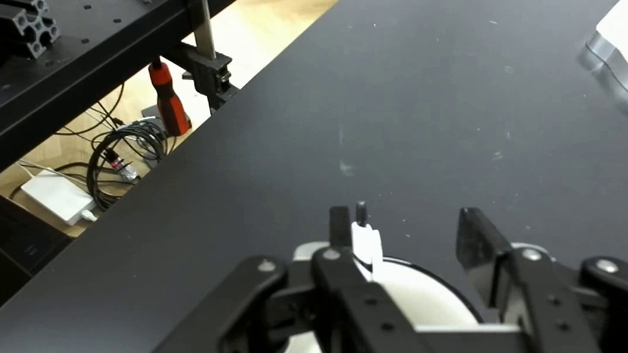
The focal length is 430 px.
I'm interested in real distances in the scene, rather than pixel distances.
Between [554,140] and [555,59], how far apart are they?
11.7 centimetres

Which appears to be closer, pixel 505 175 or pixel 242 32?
pixel 505 175

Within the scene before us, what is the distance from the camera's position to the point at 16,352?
24.5 cm

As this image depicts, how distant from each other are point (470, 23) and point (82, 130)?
1214 mm

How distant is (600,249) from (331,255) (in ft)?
0.883

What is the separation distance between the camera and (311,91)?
1.254ft

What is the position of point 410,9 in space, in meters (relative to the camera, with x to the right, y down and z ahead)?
(0.106, -0.183, 0.468)

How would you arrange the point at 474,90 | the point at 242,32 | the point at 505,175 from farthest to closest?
the point at 242,32
the point at 474,90
the point at 505,175

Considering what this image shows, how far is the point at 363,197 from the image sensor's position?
0.317 metres

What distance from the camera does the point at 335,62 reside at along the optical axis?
16.11 inches

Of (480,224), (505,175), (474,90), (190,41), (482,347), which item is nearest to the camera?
(482,347)

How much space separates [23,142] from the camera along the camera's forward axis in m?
0.285

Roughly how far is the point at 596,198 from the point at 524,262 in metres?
0.263

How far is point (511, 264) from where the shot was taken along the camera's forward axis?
0.406ft

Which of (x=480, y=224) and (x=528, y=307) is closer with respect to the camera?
(x=528, y=307)

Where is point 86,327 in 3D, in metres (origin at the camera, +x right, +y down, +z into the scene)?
(-0.133, 0.088, 0.255)

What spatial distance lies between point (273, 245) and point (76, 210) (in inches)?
38.56

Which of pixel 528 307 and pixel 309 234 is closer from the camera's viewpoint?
pixel 528 307

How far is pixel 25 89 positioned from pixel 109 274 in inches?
5.00

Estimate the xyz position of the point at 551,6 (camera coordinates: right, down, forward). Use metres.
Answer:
(0.273, -0.196, 0.487)

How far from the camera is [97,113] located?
135.8 centimetres

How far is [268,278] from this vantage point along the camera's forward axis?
0.113m

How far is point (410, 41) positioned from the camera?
0.434 metres
